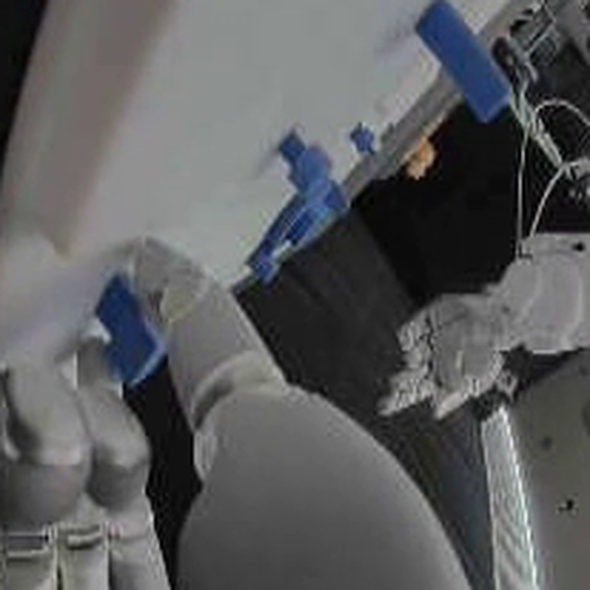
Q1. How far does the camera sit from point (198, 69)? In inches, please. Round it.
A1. It's 2 in away.

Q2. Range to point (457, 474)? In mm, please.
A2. I'd estimate 2249 mm.

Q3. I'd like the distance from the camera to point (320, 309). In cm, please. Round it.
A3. Approximately 170 cm.

